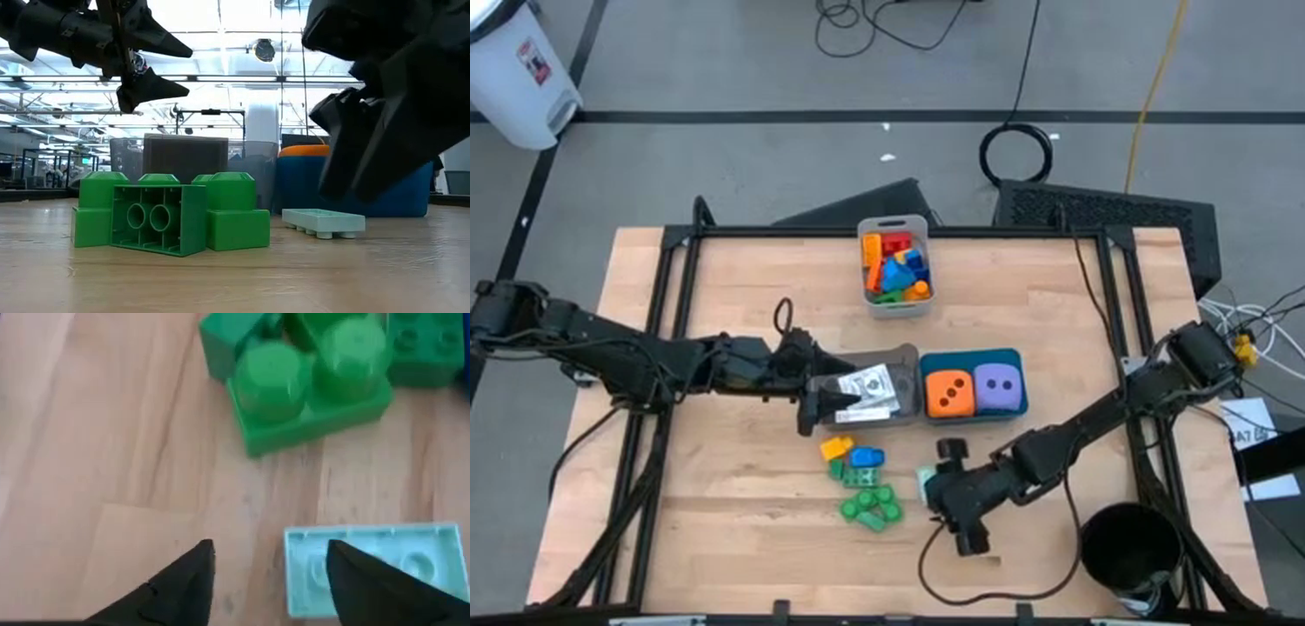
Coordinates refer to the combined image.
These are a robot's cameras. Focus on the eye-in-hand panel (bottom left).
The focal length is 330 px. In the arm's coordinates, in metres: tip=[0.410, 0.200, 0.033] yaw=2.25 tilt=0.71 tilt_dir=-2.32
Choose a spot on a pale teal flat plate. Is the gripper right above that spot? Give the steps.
Pale teal flat plate: at (394, 547)
Going straight down, the gripper lands at: (271, 563)
Gap right in the image ~ 0.048 m
Gap up in the image ~ 0.005 m
Image right, in the arm's axes = (cos(yaw), sin(yaw)) = (cos(2.25), sin(2.25)) = (-0.628, 0.778)
Image up, in the arm's axes = (-sin(yaw), cos(yaw)) = (-0.778, -0.628)
Move = gap right * image right + gap up * image up = 0.048 * (-0.628, 0.778) + 0.005 * (-0.778, -0.628) = (-0.034, 0.034) m
Goal = tip + move = (0.410, 0.200) + (-0.034, 0.034) = (0.376, 0.234) m
Distance to move = sqrt((-0.034)**2 + 0.034**2) = 0.048 m
Lined up (within 0.02 m)? 0.048 >= 0.02, so no
